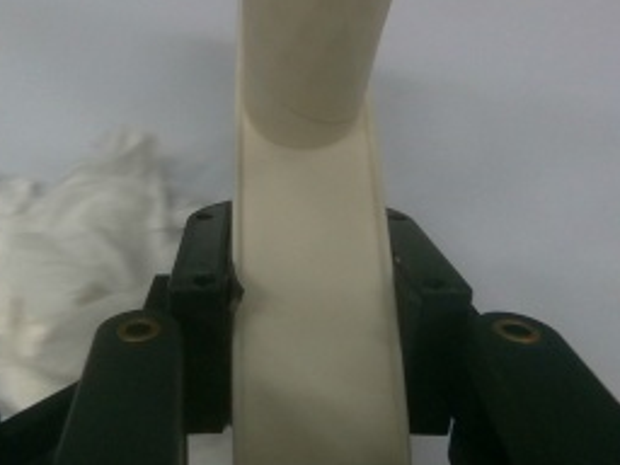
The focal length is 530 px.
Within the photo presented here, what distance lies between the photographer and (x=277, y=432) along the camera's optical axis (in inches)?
2.98

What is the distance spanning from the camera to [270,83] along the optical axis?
8.8cm

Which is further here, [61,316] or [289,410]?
[61,316]

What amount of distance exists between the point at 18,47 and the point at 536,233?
8.92 inches

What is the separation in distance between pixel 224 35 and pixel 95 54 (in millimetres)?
57

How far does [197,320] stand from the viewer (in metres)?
0.077

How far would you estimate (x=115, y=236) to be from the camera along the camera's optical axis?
15.8 centimetres

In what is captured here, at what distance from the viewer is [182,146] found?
20.2 centimetres

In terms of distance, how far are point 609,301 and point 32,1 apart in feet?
0.883

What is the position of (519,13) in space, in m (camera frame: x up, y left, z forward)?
(0.101, -0.095, 0.253)

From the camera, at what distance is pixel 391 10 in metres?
0.247

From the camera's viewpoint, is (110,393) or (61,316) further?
(61,316)

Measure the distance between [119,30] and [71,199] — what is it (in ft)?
0.348

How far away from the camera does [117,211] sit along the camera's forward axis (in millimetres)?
166

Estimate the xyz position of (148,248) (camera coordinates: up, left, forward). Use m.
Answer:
(-0.005, 0.053, 0.167)

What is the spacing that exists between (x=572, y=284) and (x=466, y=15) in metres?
0.132

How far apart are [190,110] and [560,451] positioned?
0.610ft

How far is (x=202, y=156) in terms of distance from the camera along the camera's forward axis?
0.201 meters

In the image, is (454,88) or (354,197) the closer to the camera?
(354,197)

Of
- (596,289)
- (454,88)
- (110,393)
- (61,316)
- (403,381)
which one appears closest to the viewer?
(110,393)

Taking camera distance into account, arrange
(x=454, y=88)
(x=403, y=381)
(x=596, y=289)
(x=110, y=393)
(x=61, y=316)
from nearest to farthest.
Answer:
(x=110, y=393), (x=403, y=381), (x=61, y=316), (x=596, y=289), (x=454, y=88)

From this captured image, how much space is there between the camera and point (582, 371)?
0.222 ft

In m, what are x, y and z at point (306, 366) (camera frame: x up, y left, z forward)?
(-0.020, 0.001, 0.080)
